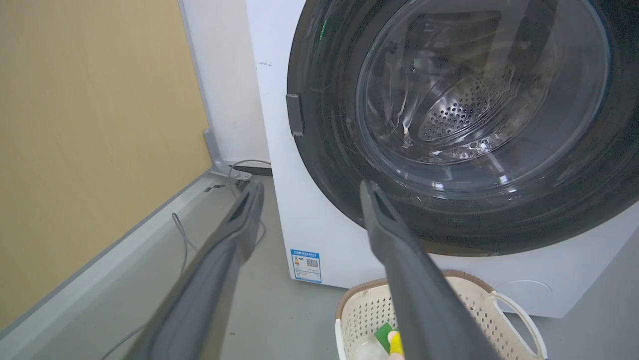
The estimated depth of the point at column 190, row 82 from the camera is 947 mm.
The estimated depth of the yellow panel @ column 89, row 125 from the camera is 637 mm.
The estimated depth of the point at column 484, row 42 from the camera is 317 mm.
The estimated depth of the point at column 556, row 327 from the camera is 493 mm.
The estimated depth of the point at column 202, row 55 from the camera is 953 mm.
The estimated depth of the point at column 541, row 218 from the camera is 341 mm.
